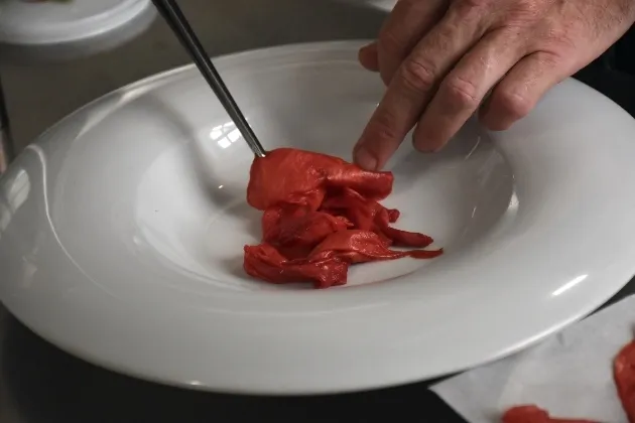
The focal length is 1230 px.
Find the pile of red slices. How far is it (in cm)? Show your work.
Location: (323, 219)
Edges: (250, 204), (441, 251)
Span in the image = sqrt((441 - 250)**2 + (251 - 204)**2) = 197 px
True span ~ 9.8 cm
Distance = focal length * true span / span in the image = 1230 * 9.8 / 197 = 61.2 cm
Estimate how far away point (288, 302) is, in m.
0.51
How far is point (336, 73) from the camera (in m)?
0.69
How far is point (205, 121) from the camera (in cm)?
66.7
